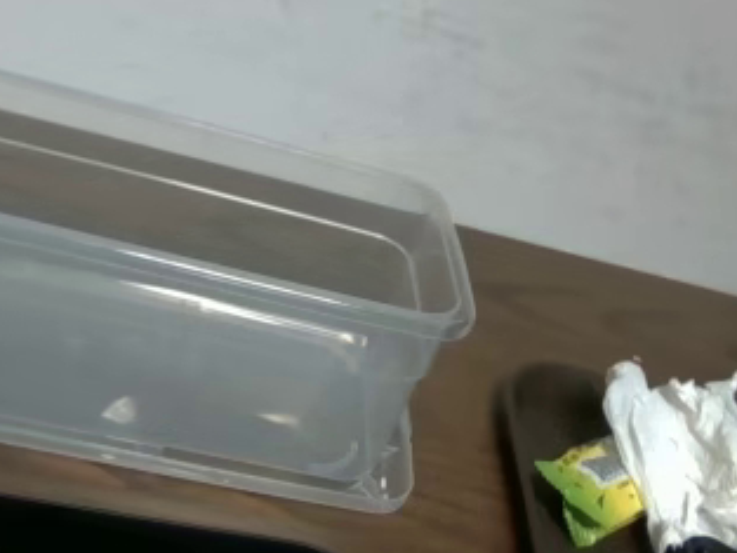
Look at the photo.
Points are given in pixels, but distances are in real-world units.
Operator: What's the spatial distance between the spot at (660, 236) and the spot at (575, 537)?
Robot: Best guess: 38.0 cm.
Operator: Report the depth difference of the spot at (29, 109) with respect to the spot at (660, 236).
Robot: Around -29.0 cm, I think.
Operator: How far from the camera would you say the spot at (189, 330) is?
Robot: Approximately 27.9 cm.
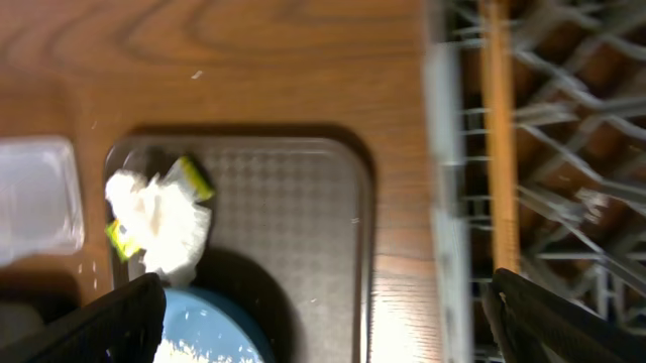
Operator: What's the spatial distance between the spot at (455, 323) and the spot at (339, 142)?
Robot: Best guess: 17.0 cm.
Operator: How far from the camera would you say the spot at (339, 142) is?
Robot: Approximately 29.6 cm.
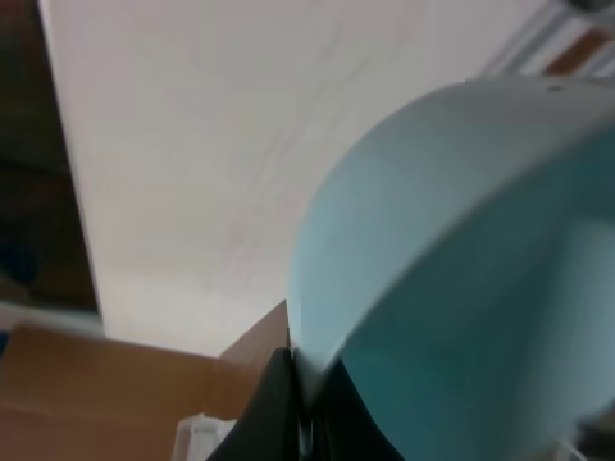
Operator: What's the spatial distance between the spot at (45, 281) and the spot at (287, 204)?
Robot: Best guess: 113.8 cm.
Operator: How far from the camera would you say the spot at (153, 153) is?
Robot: Approximately 44.2 cm.
